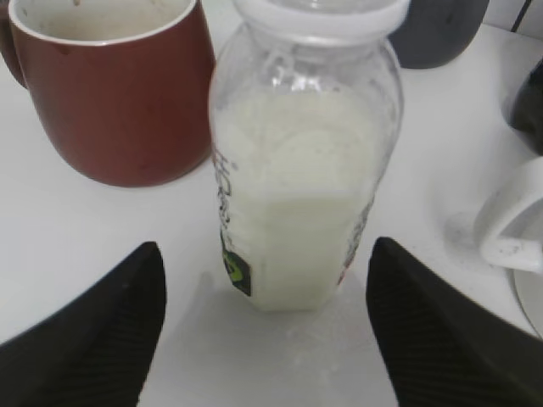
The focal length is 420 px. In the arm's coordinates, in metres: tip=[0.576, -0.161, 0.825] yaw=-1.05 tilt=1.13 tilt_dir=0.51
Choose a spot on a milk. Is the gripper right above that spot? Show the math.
Milk: at (302, 182)
Going straight down, the gripper lands at: (264, 346)
Gap right in the picture ≈ 0.008 m
Gap up in the picture ≈ 0.012 m
Picture right, in the arm's axes = (cos(yaw), sin(yaw)) = (cos(-1.05), sin(-1.05)) = (0.498, -0.867)
Picture up, in the arm's axes = (-sin(yaw), cos(yaw)) = (0.867, 0.498)
Move = gap right · picture right + gap up · picture up = 0.008 · (0.498, -0.867) + 0.012 · (0.867, 0.498) = (0.014, -0.001) m
Goal = tip + move = (0.576, -0.161) + (0.014, -0.001) = (0.590, -0.162) m
Length of the move = √(0.014² + (-0.001)²) = 0.014 m
Lined up (within 0.02 m)? 0.014 < 0.02, so yes
